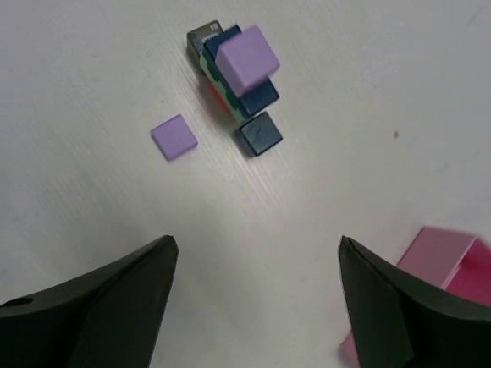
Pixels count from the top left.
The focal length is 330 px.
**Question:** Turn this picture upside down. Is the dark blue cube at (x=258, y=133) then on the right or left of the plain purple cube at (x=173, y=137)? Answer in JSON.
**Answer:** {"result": "left"}

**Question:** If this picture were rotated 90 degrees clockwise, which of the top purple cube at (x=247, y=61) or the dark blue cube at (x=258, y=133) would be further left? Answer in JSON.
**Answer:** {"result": "the dark blue cube"}

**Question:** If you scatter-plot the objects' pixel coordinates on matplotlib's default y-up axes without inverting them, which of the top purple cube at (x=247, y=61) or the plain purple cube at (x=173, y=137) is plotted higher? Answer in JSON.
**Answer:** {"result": "the plain purple cube"}

